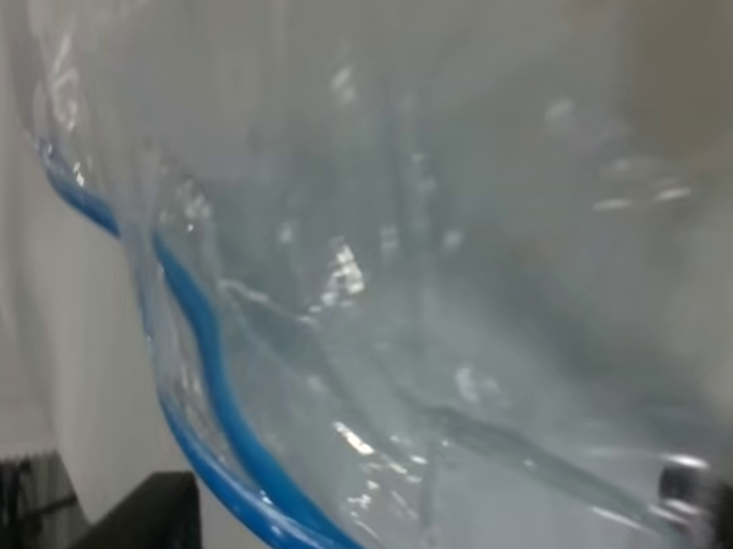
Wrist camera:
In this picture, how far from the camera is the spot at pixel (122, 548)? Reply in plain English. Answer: In this image, the depth of the spot at pixel (122, 548) is roughly 9.4 centimeters.
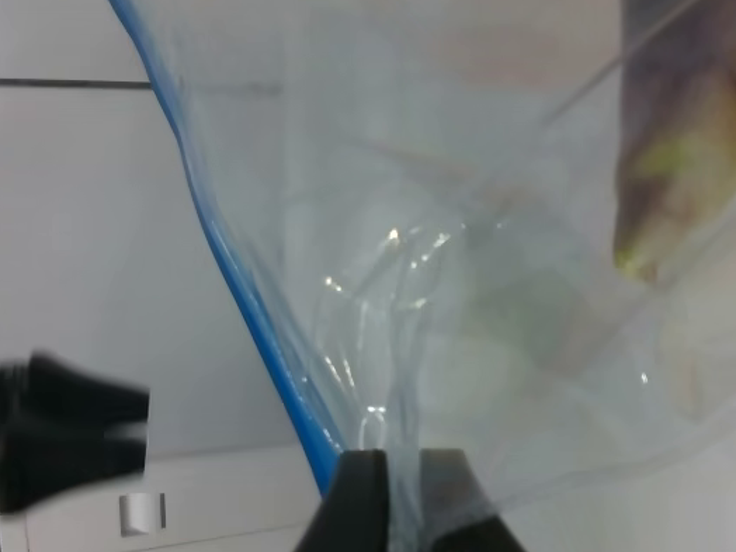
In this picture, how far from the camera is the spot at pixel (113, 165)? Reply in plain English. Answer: In this image, the depth of the spot at pixel (113, 165) is roughly 66.4 centimeters.
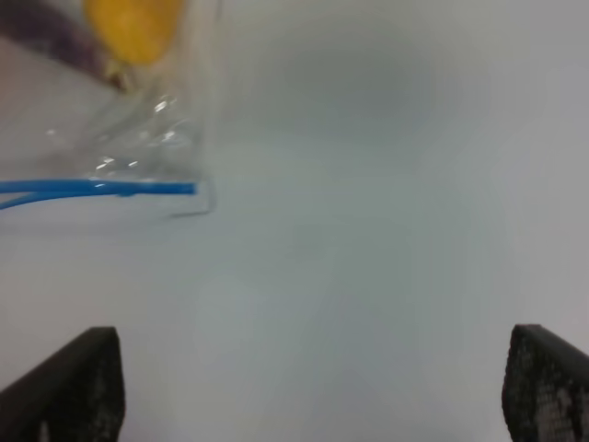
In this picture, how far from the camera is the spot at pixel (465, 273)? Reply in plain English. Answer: In this image, the depth of the spot at pixel (465, 273) is roughly 39.1 centimeters.
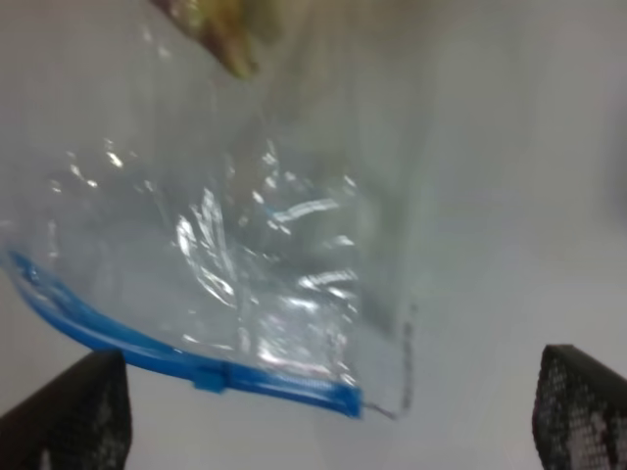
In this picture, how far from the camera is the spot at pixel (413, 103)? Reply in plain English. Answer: In this image, the depth of the spot at pixel (413, 103) is roughly 18.2 centimeters.
